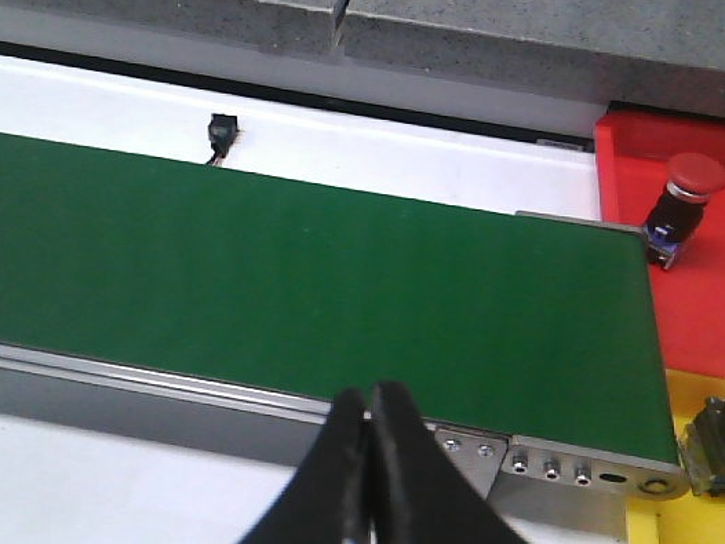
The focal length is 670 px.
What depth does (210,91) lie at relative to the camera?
23.43 inches

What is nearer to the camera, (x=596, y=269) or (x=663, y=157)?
(x=596, y=269)

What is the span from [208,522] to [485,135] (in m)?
0.384

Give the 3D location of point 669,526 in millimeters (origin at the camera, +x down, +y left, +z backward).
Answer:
(132, -158, -353)

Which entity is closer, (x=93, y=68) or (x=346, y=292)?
(x=346, y=292)

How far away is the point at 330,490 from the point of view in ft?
0.266

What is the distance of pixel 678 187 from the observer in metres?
0.431

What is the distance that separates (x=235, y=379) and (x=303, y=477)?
0.802 feet

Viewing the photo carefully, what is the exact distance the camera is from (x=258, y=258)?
1.219 ft

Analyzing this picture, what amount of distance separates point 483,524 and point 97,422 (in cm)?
33.6

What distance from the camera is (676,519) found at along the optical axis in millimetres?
355

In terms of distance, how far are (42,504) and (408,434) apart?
313 millimetres

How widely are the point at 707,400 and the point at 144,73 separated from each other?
1.676 ft

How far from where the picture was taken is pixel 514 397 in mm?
322

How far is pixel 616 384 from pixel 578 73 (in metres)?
0.275

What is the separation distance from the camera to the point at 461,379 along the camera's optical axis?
1.076ft

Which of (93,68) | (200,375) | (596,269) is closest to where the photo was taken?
(200,375)

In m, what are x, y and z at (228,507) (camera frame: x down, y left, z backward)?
(0.120, 0.069, -0.351)

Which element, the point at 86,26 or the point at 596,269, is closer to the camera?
the point at 596,269

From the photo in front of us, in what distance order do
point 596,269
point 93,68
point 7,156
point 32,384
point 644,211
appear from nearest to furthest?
1. point 32,384
2. point 596,269
3. point 7,156
4. point 644,211
5. point 93,68

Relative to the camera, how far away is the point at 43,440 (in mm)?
368

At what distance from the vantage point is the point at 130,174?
1.340 ft

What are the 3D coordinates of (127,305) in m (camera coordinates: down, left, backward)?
(0.017, 0.119, -0.346)
